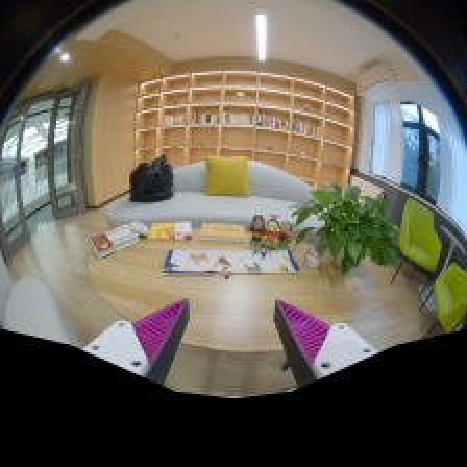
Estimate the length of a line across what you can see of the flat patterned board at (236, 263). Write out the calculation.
Real size ≈ 49.9 cm
Opposite edges: (165, 263), (297, 263)
Size in the image = 297 - 165 = 132 px
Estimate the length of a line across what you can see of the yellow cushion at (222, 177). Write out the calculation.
Real size ≈ 35.9 cm
Opposite edges: (207, 177), (247, 177)
Size in the image = 247 - 207 = 40 px
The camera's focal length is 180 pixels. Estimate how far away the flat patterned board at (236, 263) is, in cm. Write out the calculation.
Depth = focal length · real size / size in the image = 180 · 49.9 / 132 = 68.0 cm
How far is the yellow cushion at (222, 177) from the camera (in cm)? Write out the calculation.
Depth = focal length · real size / size in the image = 180 · 35.9 / 40 = 161.6 cm
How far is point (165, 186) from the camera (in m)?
1.37
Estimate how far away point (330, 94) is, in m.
2.13
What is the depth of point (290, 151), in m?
2.80
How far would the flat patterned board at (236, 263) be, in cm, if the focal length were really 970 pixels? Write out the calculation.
Depth = focal length · real size / size in the image = 970 · 49.9 / 132 = 366.7 cm
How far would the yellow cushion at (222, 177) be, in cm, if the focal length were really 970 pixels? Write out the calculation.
Depth = focal length · real size / size in the image = 970 · 35.9 / 40 = 870.6 cm
